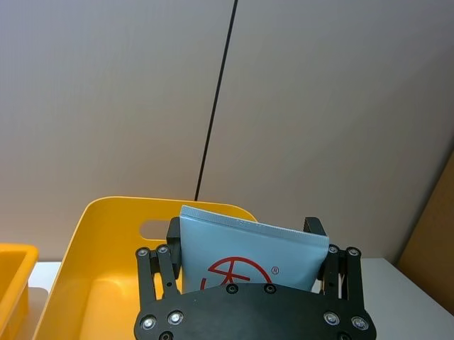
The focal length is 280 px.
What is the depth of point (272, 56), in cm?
35.5
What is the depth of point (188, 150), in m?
0.373
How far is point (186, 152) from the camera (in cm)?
37.3
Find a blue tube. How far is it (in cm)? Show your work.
Pixel: (272, 247)
Endpoints: (169, 246), (317, 275)
Span in pixels = sqrt((317 - 169)^2 + (275 - 246)^2) = 151 px
Real span: about 8.0 cm
Distance from the camera = focal length * real span / span in pixels = 280 * 8.0 / 151 = 14.8 cm
